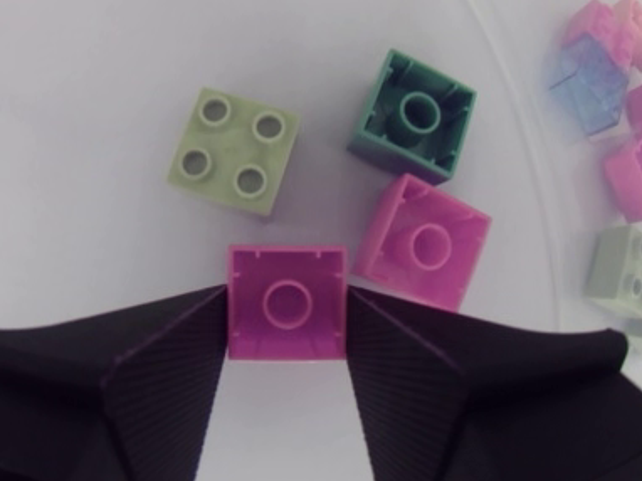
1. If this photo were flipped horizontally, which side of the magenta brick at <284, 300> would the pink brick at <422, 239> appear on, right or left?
left
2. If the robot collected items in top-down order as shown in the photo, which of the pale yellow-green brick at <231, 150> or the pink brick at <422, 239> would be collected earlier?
the pale yellow-green brick
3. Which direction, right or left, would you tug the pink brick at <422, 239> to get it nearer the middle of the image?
left
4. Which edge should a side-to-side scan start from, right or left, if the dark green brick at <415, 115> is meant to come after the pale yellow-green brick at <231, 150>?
left
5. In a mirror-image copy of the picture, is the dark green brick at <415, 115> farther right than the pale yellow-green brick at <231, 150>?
no
